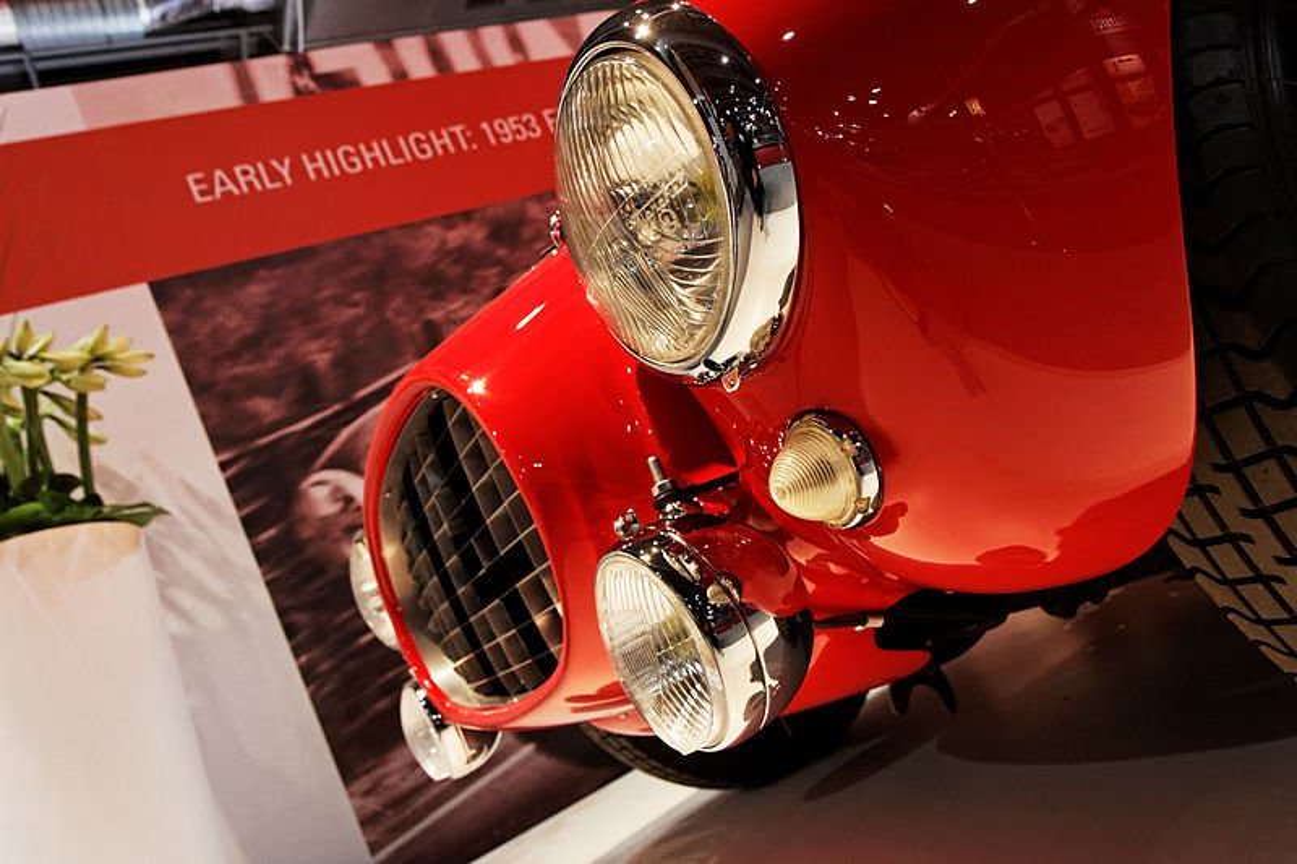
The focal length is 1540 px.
The distance between the lens and pixel column 761, row 375 is 84.1 cm.
The distance from the camera to the chrome grille surround is 113.4 cm.
In this photo, of pixel column 427, row 491 and the round driving lamp @ column 694, row 644, the one closer to the camera is the round driving lamp @ column 694, row 644.
The distance of the headlight glass lens @ column 644, row 208 from the round driving lamp @ column 694, row 644 is about 24.4 cm.
From the camera's viewpoint, the closer of pixel column 649, row 183 and pixel column 540, row 472 is pixel column 649, row 183.
The estimated distance from the chrome grille surround @ column 467, row 558 to pixel column 427, row 491 is 6.9 cm.
In this image, the depth of the headlight glass lens @ column 644, row 208 is roughly 81.7 cm.
